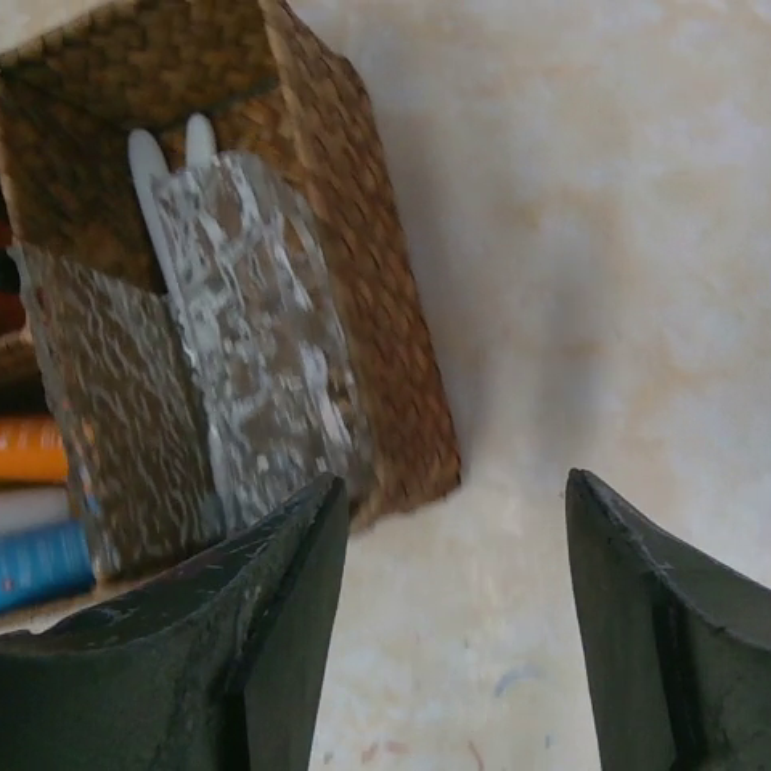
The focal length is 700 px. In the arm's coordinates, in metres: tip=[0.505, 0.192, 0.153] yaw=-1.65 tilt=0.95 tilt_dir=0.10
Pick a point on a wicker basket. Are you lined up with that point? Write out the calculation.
Wicker basket: at (7, 140)
Spot straight below the gripper: (537, 462)
Gap right in the image ≈ -0.170 m
Gap up in the image ≈ 0.110 m
Image right, in the arm's axes = (cos(yaw), sin(yaw)) = (cos(-1.65), sin(-1.65)) = (-0.079, -0.997)
Image up, in the arm's axes = (-sin(yaw), cos(yaw)) = (0.997, -0.079)
Move = gap right * image right + gap up * image up = -0.170 * (-0.079, -0.997) + 0.110 * (0.997, -0.079) = (0.123, 0.161) m
New position = tip + move = (0.505, 0.192) + (0.123, 0.161) = (0.628, 0.353) m
Length of the move = sqrt(0.123^2 + 0.161^2) = 0.203 m
Lined up (within 0.02 m)? 0.203 >= 0.02, so no
